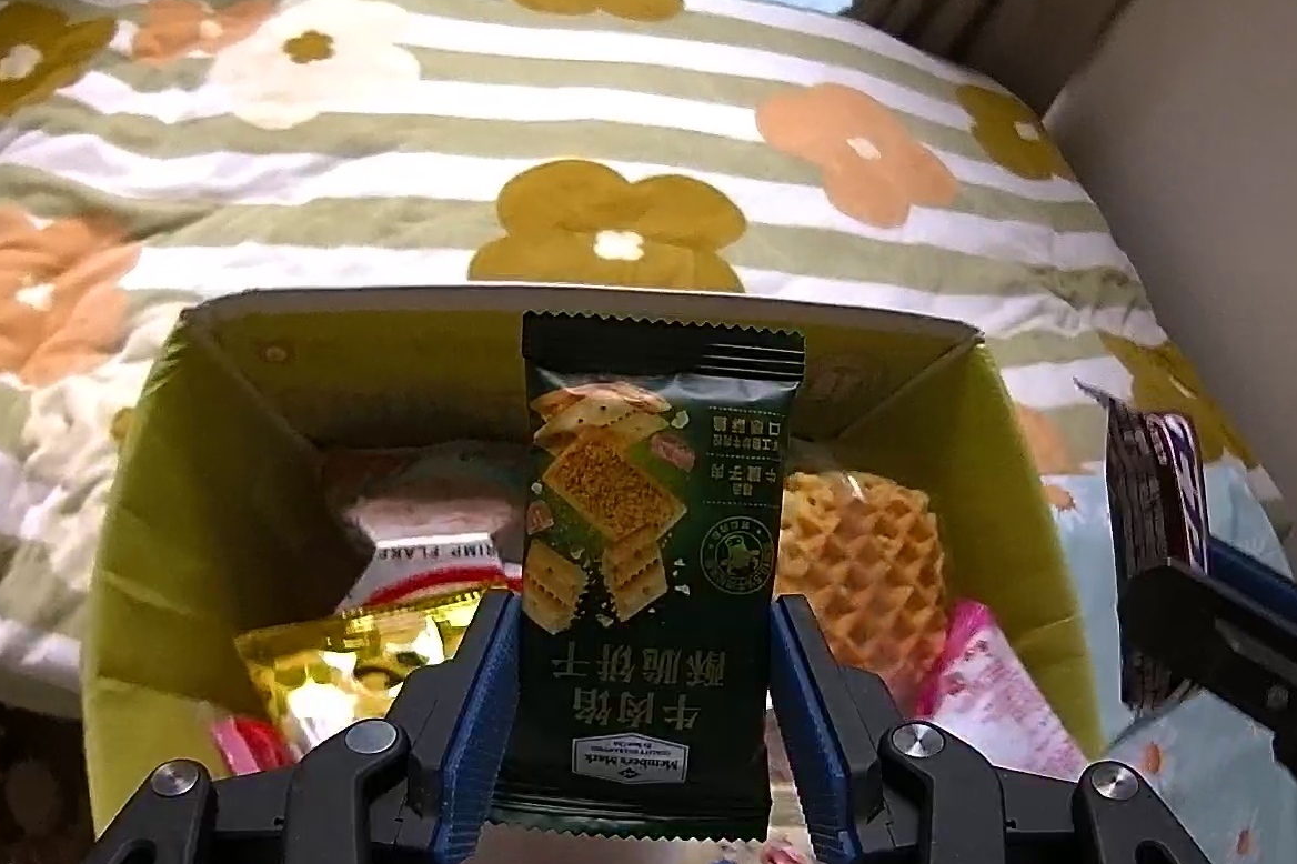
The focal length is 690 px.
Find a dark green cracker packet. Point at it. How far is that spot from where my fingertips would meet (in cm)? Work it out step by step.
Where the fingertips would meet: at (645, 619), depth: about 13.1 cm
Dark green cracker packet: at (660, 559), depth: about 10.9 cm
Forward = object depth - fingertip depth = 10.9 - 13.1 = -2.2 cm
Right of the fingertips: about 0.2 cm
Down from the fingertips: about -1.6 cm
Total distance = sqrt(forward^2 + right^2 + down^2) = sqrt((-2.2)^2 + 0.2^2 + (-1.6)^2) = 2.7 cm
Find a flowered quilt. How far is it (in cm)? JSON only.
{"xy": [449, 126], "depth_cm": 69.8}
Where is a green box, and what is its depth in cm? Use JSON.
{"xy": [160, 470], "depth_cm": 17.6}
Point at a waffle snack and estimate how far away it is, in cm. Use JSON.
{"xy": [871, 570], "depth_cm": 21.9}
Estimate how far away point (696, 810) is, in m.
0.105
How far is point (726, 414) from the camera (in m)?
0.113
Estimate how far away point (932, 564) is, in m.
0.237
